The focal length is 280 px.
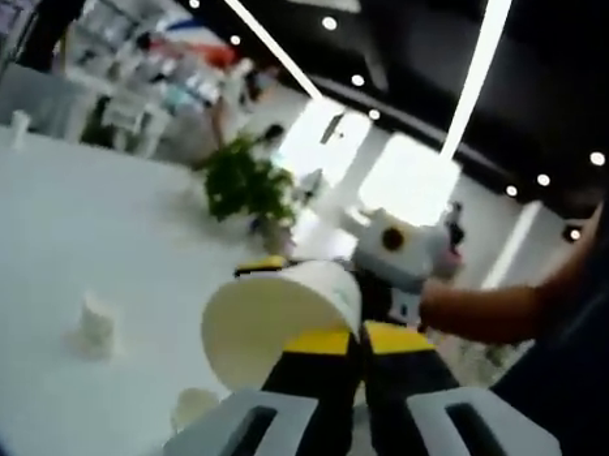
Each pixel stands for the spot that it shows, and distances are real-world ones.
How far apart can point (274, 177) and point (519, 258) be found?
17.125 ft

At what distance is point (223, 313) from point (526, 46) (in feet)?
9.256

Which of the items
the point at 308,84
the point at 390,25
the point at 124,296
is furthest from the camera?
the point at 308,84

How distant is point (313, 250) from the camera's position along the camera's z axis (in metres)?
1.329

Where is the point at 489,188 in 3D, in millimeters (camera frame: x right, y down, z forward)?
(3622, -745, 4568)

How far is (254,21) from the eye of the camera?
3.344 meters

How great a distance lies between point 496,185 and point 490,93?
2754 millimetres

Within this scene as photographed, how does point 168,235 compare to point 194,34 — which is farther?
point 194,34

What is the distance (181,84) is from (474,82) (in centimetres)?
453.0

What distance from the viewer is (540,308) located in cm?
28.0

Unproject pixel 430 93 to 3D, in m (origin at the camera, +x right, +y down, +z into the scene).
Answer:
(1.748, -1.919, 3.316)

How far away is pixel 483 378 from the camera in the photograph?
2.247 metres

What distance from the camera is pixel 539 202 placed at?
3977 mm

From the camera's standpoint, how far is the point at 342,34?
3.174 m

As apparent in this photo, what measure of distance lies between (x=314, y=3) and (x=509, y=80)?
2.183 meters

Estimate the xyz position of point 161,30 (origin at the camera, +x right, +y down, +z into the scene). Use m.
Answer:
(-2.757, -3.334, 3.528)

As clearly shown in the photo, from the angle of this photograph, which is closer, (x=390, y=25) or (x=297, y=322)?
(x=297, y=322)

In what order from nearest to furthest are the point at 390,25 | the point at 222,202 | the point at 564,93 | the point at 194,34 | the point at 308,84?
the point at 222,202
the point at 564,93
the point at 390,25
the point at 194,34
the point at 308,84

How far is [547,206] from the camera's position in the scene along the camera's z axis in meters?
3.867

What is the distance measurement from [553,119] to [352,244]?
2695 mm

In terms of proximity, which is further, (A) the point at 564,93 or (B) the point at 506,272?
(B) the point at 506,272

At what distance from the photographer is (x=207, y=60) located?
181.78 inches

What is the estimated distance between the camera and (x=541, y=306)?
10.99 inches
